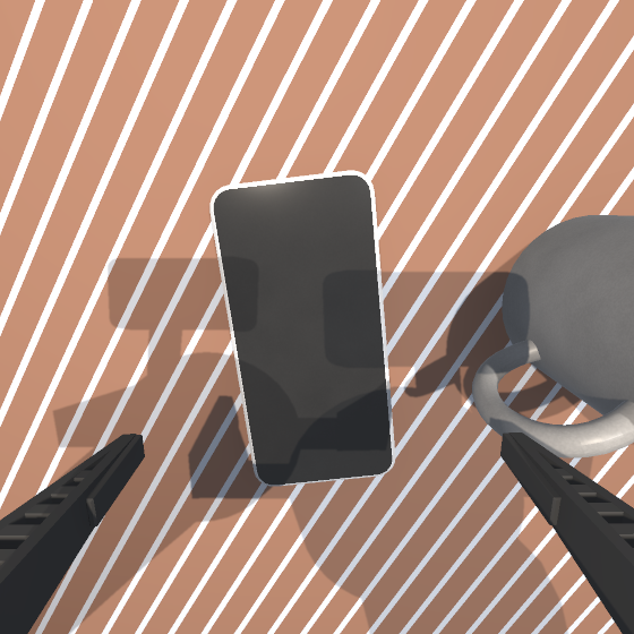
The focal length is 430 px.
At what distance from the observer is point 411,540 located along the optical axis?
0.247 meters

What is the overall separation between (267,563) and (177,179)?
215mm

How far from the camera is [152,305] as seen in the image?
213 millimetres

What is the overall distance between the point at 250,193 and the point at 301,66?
58mm

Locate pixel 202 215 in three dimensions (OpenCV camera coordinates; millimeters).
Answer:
(-54, -47, 203)

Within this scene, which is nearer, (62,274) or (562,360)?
(562,360)

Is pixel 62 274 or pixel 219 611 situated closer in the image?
pixel 62 274

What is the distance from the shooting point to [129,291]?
21.2 centimetres

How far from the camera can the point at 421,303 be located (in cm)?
21.4

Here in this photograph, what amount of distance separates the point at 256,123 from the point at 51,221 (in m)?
0.106

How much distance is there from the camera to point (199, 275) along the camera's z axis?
210mm

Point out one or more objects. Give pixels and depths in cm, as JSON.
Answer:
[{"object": "phone", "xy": [307, 325], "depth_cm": 20.8}]

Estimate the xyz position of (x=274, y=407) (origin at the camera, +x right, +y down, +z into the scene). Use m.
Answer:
(-0.021, 0.045, 0.218)

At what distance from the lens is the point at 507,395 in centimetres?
22.6

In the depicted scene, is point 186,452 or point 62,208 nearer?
point 62,208

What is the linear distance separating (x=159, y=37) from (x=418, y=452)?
23.3 cm

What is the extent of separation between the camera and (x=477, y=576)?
0.253m

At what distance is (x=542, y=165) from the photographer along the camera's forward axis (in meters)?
0.198
